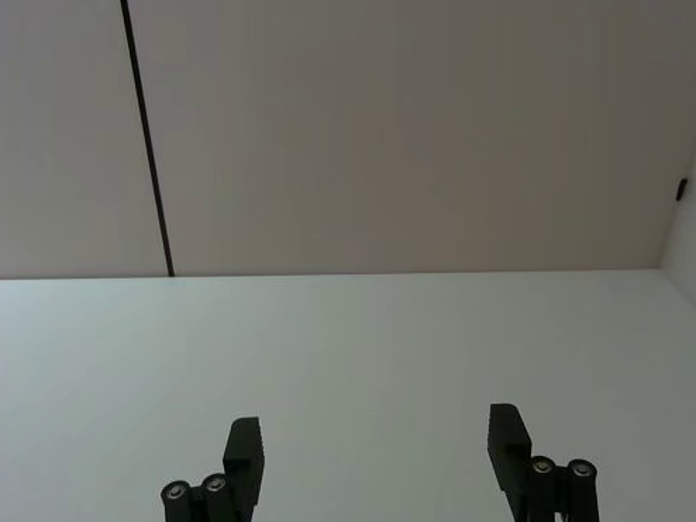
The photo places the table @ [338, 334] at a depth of 0.406 meters.
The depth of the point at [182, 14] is 0.359 meters.
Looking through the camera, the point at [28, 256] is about 0.447 meters away.
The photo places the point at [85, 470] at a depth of 0.305 meters.
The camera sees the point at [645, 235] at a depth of 0.456 meters.
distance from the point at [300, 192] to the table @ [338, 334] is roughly 0.112 meters
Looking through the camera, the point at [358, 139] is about 0.406 meters away.
